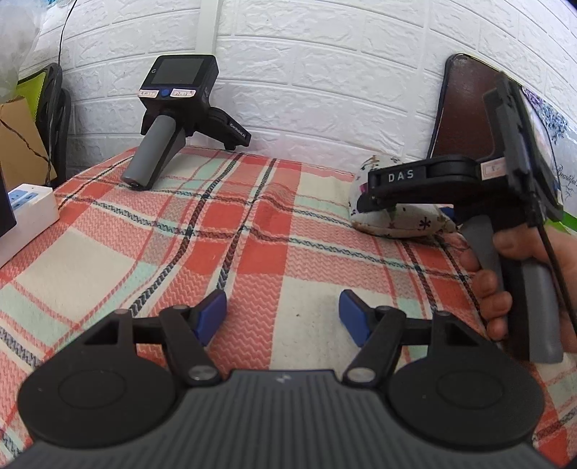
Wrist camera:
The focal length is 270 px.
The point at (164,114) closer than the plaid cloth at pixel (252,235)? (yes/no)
No
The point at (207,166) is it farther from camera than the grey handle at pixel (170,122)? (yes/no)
Yes
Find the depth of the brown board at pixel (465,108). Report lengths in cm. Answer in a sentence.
Relative to the camera, the brown board at pixel (465,108) sits at a depth of 31.7 centimeters.
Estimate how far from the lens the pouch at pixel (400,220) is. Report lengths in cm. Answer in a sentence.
Measured from the camera, the pouch at pixel (400,220) is 21.7 centimeters away.
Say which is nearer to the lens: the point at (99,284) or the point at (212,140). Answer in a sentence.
Measured from the camera, the closer of the point at (99,284) and the point at (212,140) is the point at (99,284).
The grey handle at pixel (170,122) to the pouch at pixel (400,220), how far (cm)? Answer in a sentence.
As the crow flies, the grey handle at pixel (170,122) to the pouch at pixel (400,220) is 25.8 centimeters.
